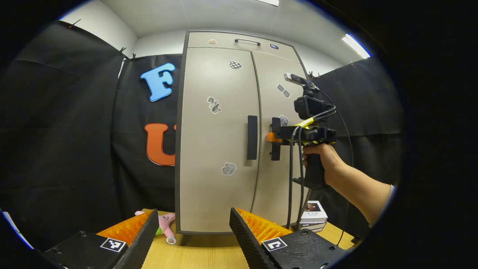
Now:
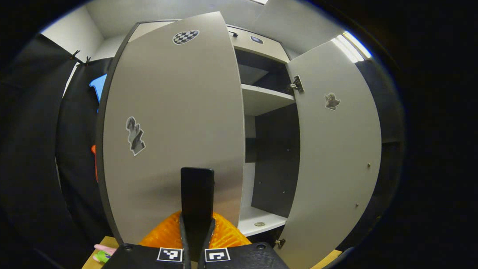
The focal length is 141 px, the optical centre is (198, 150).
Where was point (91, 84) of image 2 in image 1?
[142, 76]
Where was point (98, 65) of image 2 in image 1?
[144, 61]
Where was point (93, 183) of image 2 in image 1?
[145, 156]
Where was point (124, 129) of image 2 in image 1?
[206, 100]
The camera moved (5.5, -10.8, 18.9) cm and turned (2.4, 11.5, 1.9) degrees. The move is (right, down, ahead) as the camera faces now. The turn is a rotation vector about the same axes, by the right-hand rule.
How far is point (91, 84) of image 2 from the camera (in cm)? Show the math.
In image 1: (142, 76)
Lens distortion: too large to triangulate
Estimated depth ≈ 52.6 cm
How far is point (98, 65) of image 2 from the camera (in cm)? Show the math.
In image 1: (144, 61)
Lens distortion: too large to triangulate
Estimated depth ≈ 53.7 cm
